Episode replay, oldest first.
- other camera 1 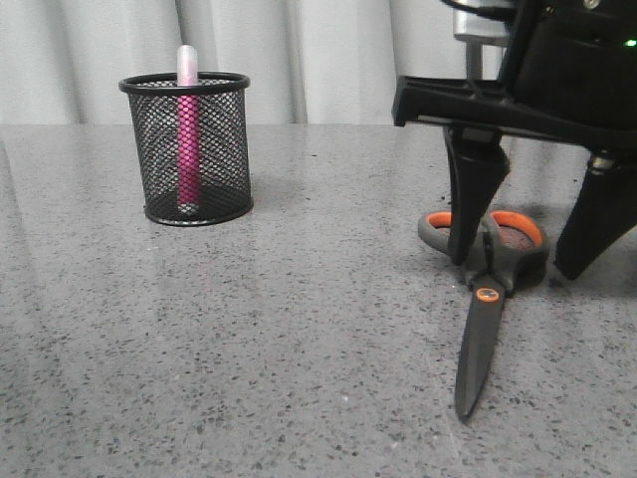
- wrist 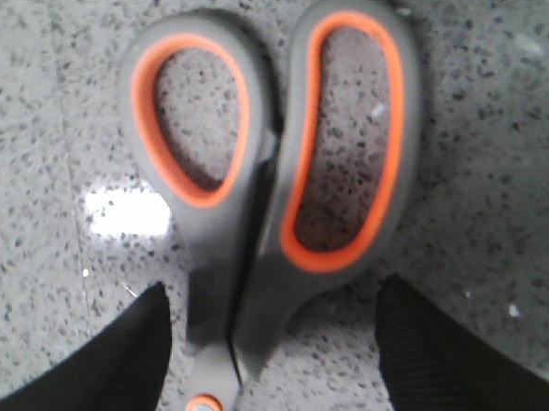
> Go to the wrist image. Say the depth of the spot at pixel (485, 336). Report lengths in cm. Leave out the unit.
12.9
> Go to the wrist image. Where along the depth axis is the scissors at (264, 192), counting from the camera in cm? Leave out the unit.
12.1
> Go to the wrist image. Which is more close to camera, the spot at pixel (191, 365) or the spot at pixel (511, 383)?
spot at pixel (511, 383)
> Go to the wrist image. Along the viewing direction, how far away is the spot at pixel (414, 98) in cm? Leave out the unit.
10.9
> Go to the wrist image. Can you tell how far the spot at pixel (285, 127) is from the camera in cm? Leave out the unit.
11.5
